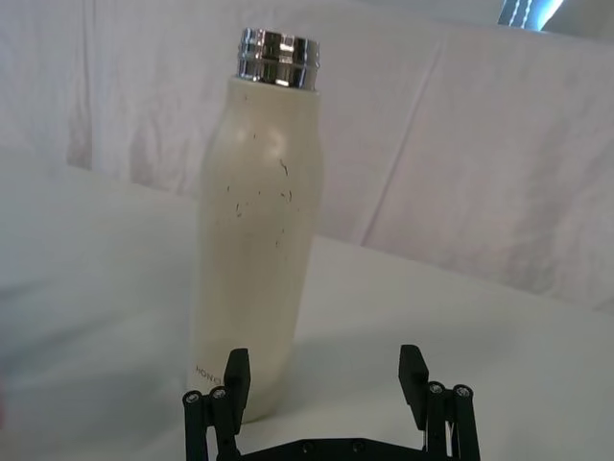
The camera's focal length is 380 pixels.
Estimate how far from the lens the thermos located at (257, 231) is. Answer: About 0.184 m from the camera.
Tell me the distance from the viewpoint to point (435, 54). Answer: It's 0.480 m away.
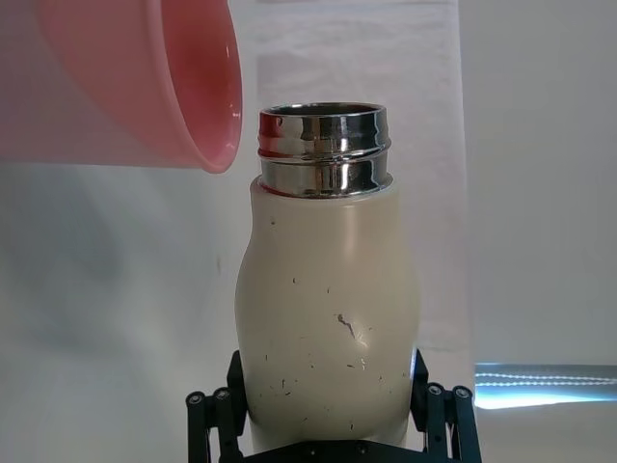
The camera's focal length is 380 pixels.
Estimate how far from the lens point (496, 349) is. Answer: About 0.748 m from the camera.
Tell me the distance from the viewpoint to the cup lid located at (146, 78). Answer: It's 0.089 m away.
